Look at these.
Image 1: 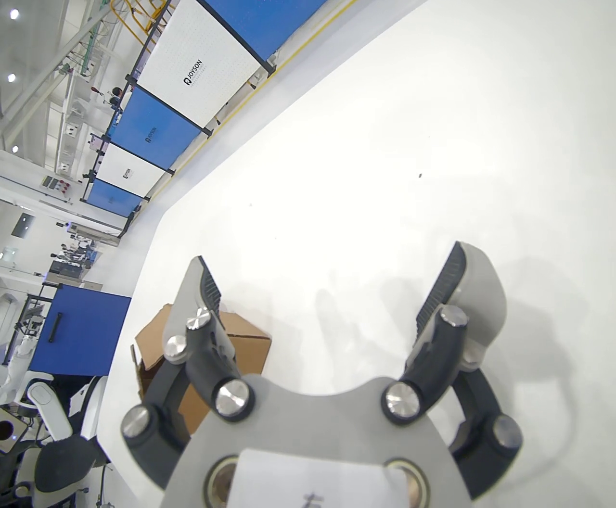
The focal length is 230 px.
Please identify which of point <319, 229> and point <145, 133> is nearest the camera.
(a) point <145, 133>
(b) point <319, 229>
b
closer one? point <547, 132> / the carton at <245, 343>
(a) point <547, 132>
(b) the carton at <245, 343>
a
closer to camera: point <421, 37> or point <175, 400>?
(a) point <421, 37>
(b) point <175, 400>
b
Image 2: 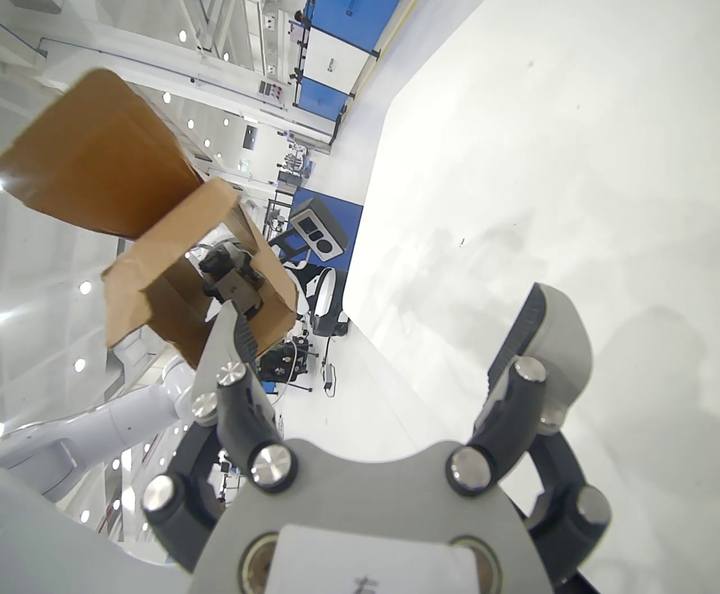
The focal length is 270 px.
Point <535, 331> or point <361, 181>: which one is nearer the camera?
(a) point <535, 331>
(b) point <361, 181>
a
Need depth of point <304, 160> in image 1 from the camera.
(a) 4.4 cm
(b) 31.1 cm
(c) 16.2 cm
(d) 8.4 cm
b
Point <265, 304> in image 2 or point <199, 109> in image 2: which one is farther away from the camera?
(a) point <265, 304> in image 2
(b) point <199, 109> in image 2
b
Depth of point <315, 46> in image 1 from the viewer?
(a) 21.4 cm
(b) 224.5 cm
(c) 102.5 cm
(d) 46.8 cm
b
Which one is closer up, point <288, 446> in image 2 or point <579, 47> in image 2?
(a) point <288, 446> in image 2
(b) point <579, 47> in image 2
a
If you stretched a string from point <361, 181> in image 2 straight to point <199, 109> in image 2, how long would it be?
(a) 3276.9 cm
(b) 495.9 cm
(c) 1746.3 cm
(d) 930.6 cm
b
